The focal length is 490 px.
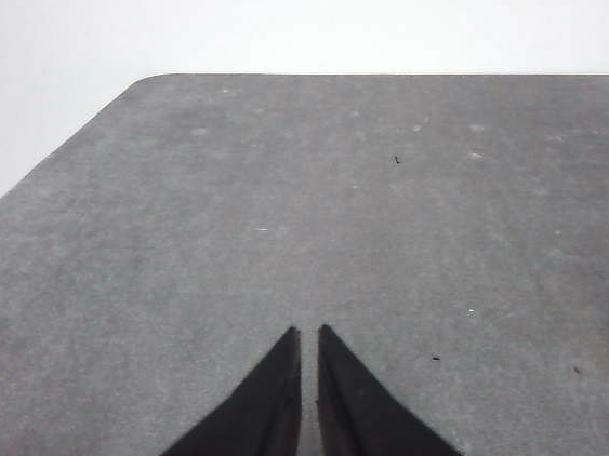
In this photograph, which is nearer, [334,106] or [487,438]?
[487,438]

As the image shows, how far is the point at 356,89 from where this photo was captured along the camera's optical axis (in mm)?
656

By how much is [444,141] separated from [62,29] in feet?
1.79

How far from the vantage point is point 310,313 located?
29.9 centimetres

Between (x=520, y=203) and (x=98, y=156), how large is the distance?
397mm

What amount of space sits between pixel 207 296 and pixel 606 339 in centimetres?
23.6

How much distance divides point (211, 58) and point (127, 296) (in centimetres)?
48.6

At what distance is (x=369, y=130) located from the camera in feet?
1.77

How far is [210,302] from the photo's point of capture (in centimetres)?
31.0

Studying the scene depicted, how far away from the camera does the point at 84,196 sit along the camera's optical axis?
42.6 cm

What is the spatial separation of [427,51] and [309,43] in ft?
0.54

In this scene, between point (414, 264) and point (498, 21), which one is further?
point (498, 21)

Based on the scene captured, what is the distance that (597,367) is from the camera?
0.856 feet

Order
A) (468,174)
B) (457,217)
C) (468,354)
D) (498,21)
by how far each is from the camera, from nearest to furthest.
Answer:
1. (468,354)
2. (457,217)
3. (468,174)
4. (498,21)

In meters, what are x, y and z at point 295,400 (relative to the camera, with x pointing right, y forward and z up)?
(-0.002, 0.106, -0.037)

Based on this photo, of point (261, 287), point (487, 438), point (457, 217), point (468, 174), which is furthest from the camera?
point (468, 174)

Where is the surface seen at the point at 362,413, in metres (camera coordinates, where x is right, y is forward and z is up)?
(0.010, 0.081, -0.031)

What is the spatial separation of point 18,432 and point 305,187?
27.4 cm

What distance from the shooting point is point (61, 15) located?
679mm

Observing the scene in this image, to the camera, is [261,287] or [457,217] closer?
[261,287]

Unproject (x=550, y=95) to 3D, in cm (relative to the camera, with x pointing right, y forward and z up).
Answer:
(30.9, 61.7, 16.7)

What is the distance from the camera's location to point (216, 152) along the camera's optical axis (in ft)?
1.62

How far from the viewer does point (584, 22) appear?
0.66m
